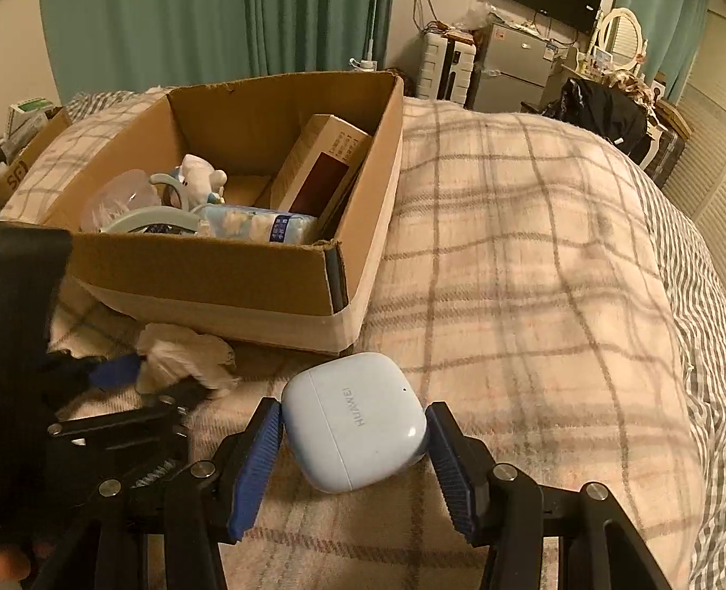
- The blue-and-white pack at pixel (259, 226) is how far from the camera?
- 6.2 in.
- Quick sanity check: the plaid blanket at pixel (543, 261) more than 3 in out from the camera?
- Yes.
- What distance is the small white figurine at pixel (202, 175) from the camera at?
- 9.6 in.
- How far does the pale blue earbud case at pixel (355, 423) sit from the blue-and-white pack at pixel (259, 226)?
- 4.2 in.
- Answer this for the image: the brown carton at pixel (323, 164) closer to the camera than the pale blue earbud case at pixel (355, 423)?
- No.
- Tell me the distance between the camera and pixel (600, 135).
- 35.5 in.
- Identify the one closer to the camera: pixel (213, 333) or pixel (420, 218).
- Pixel (213, 333).
